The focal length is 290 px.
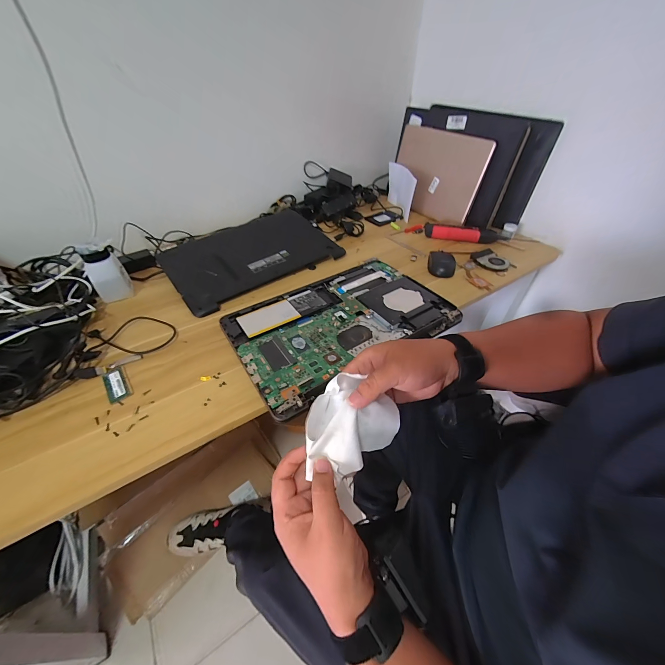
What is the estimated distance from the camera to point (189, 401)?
0.415 m

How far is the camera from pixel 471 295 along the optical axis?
0.580 m

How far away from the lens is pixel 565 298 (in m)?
0.903

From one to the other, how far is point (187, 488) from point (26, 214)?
2.639 feet

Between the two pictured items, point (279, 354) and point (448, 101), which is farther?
point (448, 101)

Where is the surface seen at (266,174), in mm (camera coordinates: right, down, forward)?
(-176, -418, 760)

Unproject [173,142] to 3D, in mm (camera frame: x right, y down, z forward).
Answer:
(-352, -421, 635)

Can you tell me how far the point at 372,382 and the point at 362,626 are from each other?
0.655ft

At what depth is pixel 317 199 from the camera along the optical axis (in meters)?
0.823

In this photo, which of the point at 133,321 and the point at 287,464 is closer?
the point at 287,464

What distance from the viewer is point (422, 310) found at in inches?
20.50

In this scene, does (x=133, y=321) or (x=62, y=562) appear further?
(x=62, y=562)

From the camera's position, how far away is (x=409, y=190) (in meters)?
0.784

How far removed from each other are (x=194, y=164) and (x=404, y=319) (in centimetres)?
62.3

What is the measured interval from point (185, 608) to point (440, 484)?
771mm

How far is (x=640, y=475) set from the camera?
230 mm

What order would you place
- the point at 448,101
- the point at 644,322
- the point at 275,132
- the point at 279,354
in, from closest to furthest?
the point at 644,322 → the point at 279,354 → the point at 275,132 → the point at 448,101

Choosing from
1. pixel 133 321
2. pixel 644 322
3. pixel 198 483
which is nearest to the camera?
pixel 644 322

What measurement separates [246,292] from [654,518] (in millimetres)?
602

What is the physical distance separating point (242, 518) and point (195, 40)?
96.7 centimetres

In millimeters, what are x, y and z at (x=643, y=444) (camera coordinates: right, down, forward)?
(256, 92, 236)

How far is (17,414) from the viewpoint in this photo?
39.6 centimetres

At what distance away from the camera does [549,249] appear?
68.6 cm
